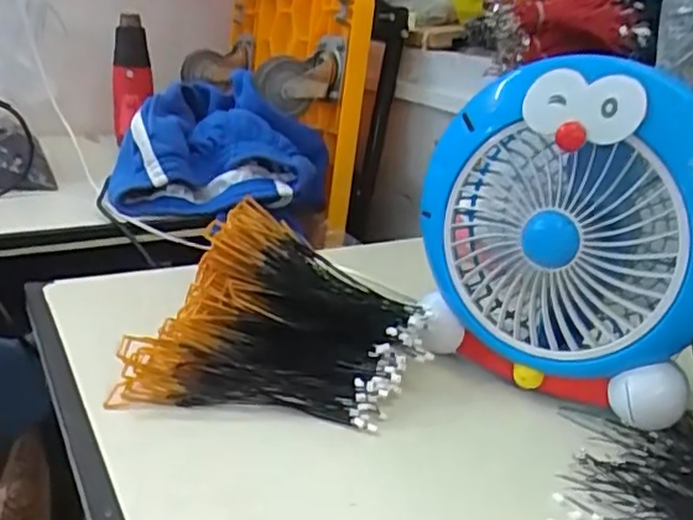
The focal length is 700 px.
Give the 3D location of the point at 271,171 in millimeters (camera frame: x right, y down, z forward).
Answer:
(-108, -128, 1012)

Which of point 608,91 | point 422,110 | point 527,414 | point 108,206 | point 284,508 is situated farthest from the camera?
point 422,110

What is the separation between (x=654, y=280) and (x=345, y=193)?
667 millimetres

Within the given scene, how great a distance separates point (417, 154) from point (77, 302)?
0.61 m

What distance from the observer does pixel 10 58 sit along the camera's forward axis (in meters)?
1.08

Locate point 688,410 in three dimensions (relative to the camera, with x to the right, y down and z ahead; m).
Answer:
(0.257, 0.113, 0.524)

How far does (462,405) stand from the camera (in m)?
0.56

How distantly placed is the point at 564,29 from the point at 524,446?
55.9 cm

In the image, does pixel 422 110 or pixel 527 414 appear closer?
pixel 527 414

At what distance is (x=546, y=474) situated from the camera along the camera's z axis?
1.549 ft

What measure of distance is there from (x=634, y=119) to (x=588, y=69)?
49mm

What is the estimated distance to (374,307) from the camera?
57.0 cm

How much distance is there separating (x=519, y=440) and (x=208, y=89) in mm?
798

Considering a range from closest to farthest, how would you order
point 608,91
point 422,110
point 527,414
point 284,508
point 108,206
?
1. point 284,508
2. point 608,91
3. point 527,414
4. point 108,206
5. point 422,110

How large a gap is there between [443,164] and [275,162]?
44.9 cm

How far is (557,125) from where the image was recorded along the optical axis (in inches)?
20.63

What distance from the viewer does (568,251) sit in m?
0.52

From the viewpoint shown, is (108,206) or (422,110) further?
(422,110)

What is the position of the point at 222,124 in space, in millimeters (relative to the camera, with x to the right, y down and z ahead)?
(-176, -192, 994)

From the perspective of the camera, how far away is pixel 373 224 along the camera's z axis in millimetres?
1145

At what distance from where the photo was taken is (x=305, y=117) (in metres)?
1.08

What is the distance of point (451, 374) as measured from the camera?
1.957 feet

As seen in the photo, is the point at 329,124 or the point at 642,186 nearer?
the point at 642,186
